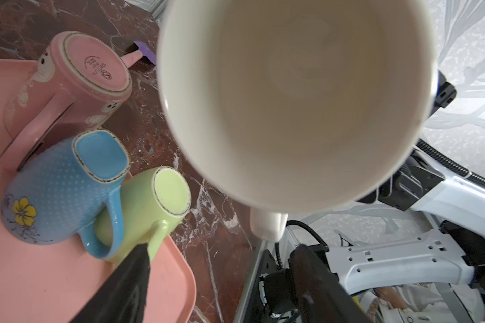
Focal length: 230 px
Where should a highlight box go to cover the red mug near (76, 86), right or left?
Left.
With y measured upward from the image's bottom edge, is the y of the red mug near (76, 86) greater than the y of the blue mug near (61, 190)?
Yes.
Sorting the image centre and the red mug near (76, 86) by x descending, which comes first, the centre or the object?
The centre.
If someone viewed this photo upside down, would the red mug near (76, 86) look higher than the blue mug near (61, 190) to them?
No.
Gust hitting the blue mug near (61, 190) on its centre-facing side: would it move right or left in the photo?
Left.
